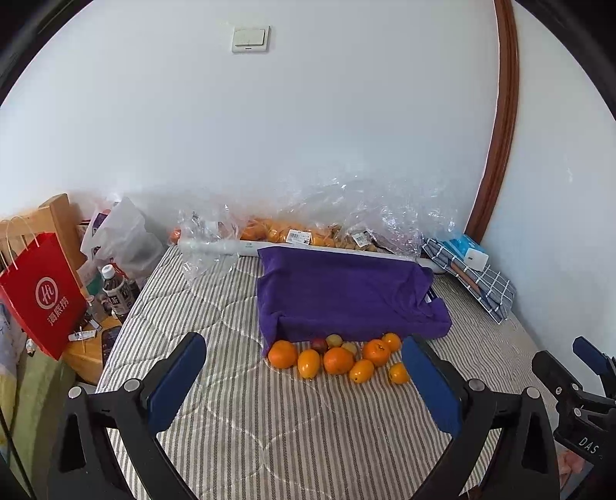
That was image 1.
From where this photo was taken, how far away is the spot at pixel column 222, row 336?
33.7 centimetres.
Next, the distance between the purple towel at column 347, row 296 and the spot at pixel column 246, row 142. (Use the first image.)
44.3 centimetres.
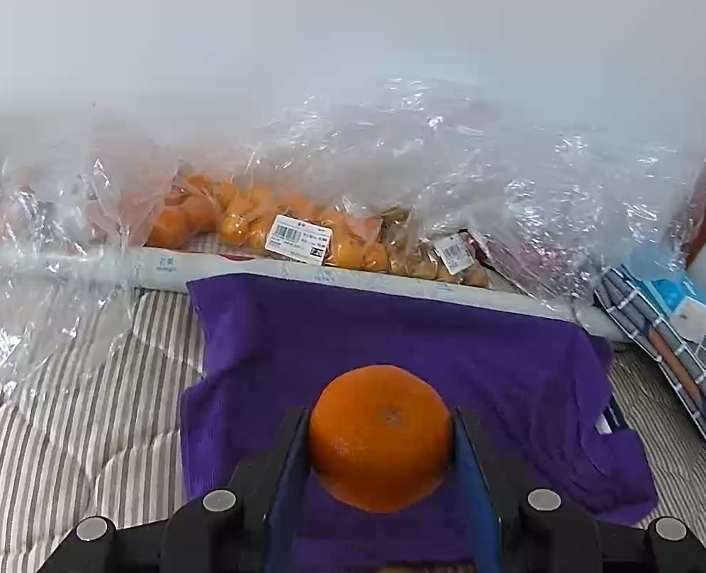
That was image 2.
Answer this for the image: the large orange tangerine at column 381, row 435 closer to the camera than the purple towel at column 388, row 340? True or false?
True.
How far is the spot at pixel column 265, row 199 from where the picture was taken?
41.8 centimetres.
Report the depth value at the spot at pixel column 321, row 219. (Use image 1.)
61.0 centimetres.
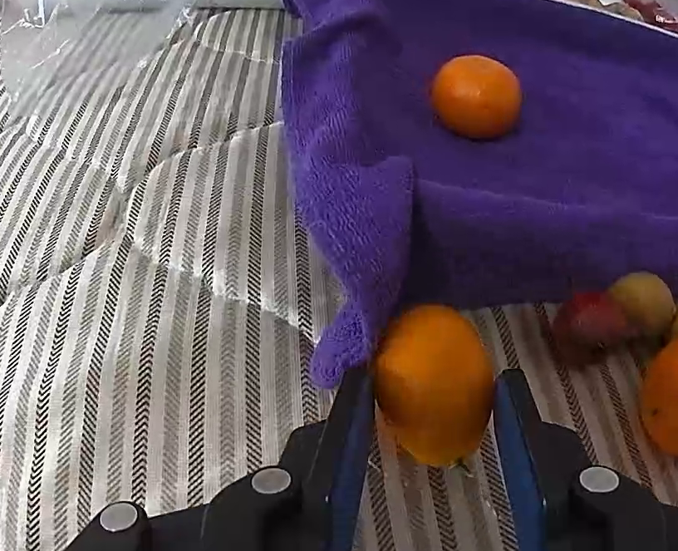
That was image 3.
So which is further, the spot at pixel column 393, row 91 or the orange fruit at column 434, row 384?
The spot at pixel column 393, row 91.
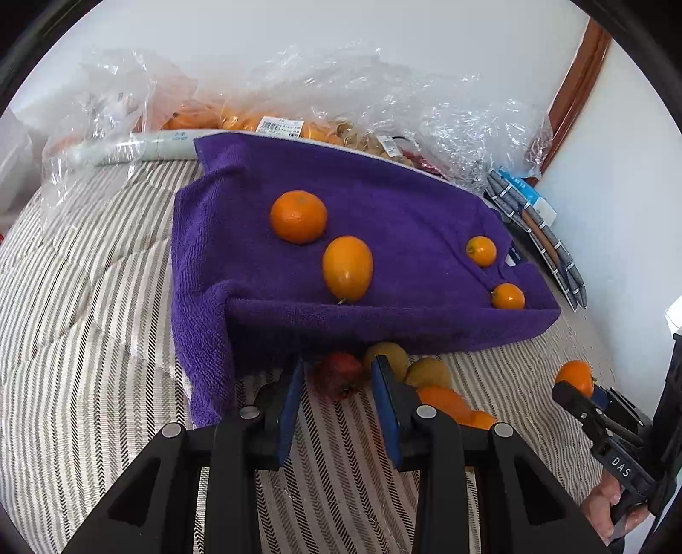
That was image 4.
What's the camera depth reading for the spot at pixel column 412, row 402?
8.4 centimetres.
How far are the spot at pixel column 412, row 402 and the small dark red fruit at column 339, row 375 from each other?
4.3 centimetres.
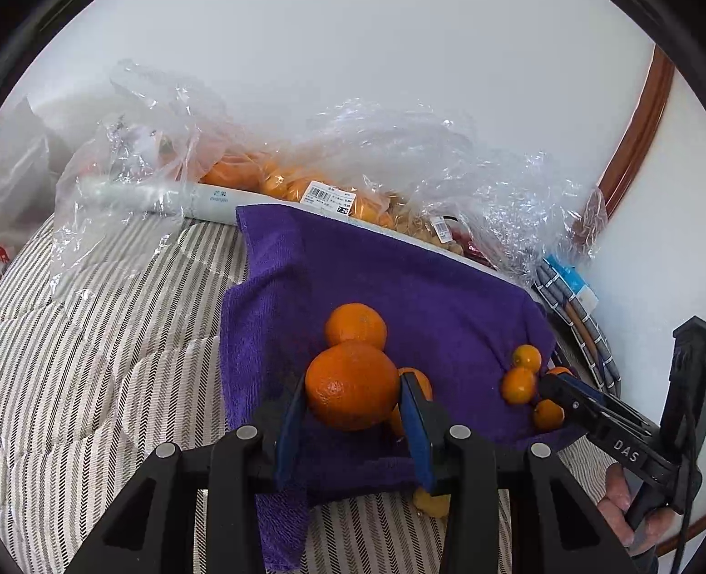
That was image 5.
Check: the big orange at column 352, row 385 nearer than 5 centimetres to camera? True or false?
False.
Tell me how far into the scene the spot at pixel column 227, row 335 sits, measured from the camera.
12.9 centimetres.
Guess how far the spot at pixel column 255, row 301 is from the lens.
14.6 centimetres.
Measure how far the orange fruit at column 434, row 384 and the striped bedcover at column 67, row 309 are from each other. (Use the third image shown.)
11.8 centimetres.
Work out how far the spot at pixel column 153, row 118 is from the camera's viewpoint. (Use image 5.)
13.9 centimetres.
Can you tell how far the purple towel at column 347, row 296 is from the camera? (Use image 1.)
44.7 centimetres.
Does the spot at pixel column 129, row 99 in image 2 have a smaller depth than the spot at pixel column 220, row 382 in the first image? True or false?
False.
